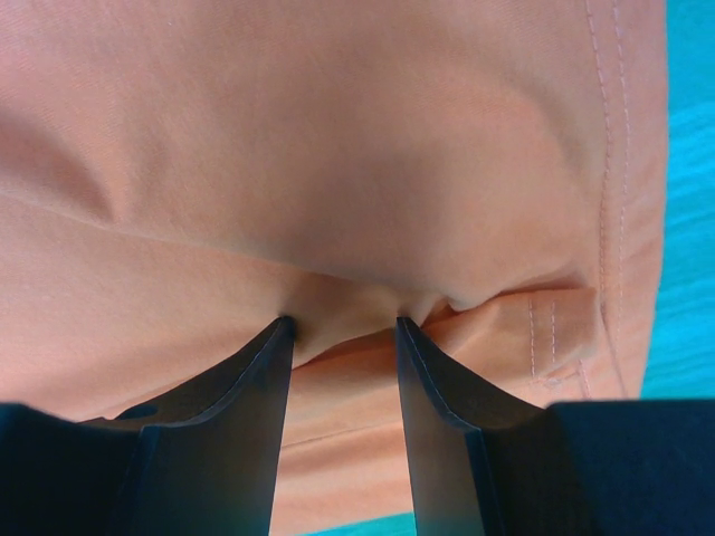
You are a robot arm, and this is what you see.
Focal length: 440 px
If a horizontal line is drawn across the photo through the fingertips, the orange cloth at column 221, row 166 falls above it.
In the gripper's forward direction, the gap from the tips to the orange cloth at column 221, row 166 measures 11 millimetres.
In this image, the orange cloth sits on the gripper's left.
